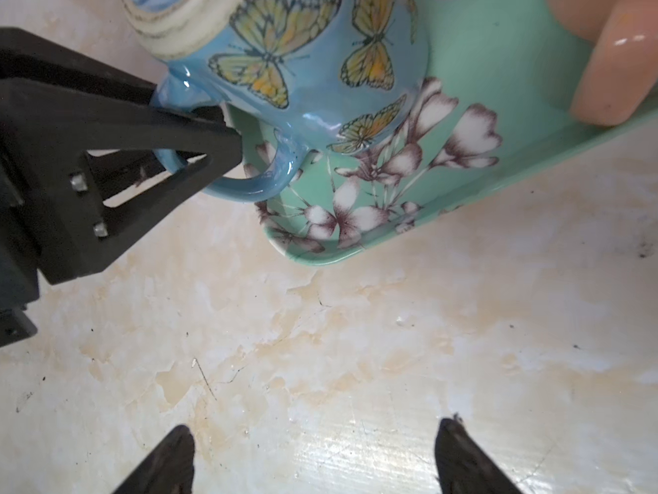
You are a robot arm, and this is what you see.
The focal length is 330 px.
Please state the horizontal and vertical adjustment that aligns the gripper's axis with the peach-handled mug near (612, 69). It's 9.3 cm to the right and 8.7 cm up.
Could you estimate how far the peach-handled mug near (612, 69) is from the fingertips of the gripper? Distance is 13.7 cm.
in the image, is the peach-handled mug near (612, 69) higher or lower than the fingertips In the image, the peach-handled mug near (612, 69) appears higher than the fingertips.
